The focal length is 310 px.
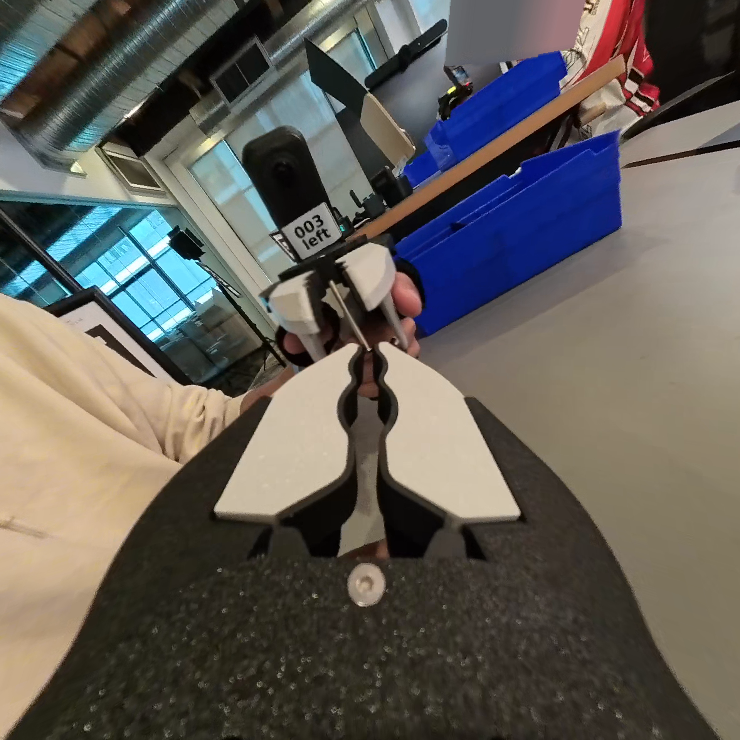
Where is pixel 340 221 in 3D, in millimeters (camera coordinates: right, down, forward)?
(-86, -426, 893)

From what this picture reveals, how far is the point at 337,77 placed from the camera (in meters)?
1.041

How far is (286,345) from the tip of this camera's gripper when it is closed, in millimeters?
84

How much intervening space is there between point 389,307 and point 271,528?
4.79 inches

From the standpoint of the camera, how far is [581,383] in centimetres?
22.4

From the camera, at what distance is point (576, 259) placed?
0.373 metres

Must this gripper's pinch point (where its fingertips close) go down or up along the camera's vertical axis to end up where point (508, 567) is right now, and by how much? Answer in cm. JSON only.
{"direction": "down", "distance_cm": 4.5}

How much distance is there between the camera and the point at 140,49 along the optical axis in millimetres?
2388

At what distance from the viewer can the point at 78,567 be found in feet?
0.729

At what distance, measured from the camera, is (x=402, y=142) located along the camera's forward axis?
3.531 ft

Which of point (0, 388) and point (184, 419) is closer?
point (0, 388)

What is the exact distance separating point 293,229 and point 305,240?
0.041ft

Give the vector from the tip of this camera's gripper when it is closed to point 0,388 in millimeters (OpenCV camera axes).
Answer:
(-315, 25, 122)

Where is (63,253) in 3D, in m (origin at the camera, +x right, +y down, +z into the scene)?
(-3.684, -1.399, 3.726)

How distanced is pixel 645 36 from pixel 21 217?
16.151ft

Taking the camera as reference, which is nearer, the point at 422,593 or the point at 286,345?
the point at 422,593

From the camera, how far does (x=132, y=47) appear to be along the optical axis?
2.361 m

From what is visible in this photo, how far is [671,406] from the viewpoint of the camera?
0.579 ft

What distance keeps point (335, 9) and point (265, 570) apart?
4.982m

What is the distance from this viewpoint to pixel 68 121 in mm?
2581

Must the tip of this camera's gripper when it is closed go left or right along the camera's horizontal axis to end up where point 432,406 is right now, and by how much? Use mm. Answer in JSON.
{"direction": "right", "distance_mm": 19}

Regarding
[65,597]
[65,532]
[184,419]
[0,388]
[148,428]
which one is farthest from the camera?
[184,419]

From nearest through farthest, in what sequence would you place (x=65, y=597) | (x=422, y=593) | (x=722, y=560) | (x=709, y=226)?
(x=422, y=593)
(x=722, y=560)
(x=65, y=597)
(x=709, y=226)

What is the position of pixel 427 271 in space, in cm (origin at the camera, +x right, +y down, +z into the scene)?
(7.0, -12.0, 37.8)

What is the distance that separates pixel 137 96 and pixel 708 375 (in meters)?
4.147

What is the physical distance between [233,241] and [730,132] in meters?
5.291

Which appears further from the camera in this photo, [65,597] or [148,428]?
[148,428]
